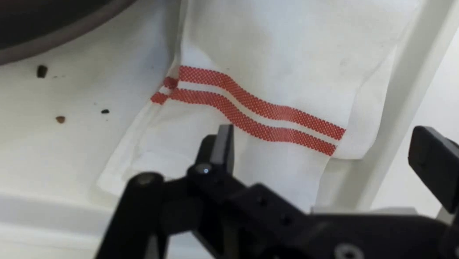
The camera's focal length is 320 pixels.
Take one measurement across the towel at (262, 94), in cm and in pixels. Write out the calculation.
Physical size ≈ 15.7 cm
Opposite edges: (174, 58), (372, 140)
Size in the image = sqrt((372 - 174)^2 + (140 - 58)^2) = 214 px
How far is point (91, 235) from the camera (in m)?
0.213
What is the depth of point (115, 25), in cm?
20.1
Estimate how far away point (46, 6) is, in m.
0.173
